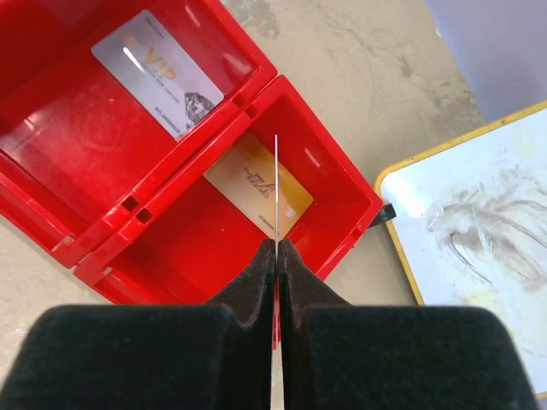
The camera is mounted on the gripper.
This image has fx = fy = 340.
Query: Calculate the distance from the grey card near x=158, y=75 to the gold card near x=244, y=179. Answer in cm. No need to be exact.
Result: 10 cm
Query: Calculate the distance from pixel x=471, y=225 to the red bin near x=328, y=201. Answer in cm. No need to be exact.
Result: 13 cm
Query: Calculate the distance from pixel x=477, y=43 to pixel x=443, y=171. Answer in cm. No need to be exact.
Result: 19 cm
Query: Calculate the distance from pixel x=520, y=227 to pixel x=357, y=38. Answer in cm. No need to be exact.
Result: 24 cm
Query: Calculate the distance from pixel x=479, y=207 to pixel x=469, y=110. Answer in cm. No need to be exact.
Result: 16 cm
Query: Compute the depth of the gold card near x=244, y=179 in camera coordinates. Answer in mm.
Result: 283 mm
